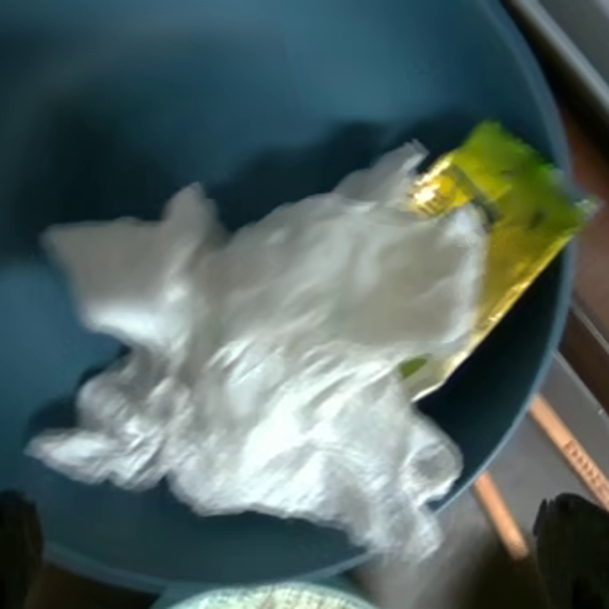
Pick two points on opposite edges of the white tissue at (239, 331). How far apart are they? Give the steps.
Real size ≈ 11.0 cm
Edges: (82, 314), (446, 354)
Size in the image = √((446 - 82)² + (354 - 314)²) = 366 px
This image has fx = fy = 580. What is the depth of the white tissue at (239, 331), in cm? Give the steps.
Depth = focal length × real size / size in the image = 580 × 11.0 / 366 = 17.4 cm
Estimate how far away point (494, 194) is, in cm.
16.0
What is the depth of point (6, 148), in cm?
18.9
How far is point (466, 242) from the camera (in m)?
0.152
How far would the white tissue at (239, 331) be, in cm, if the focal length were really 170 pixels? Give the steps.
Depth = focal length × real size / size in the image = 170 × 11.0 / 366 = 5.1 cm
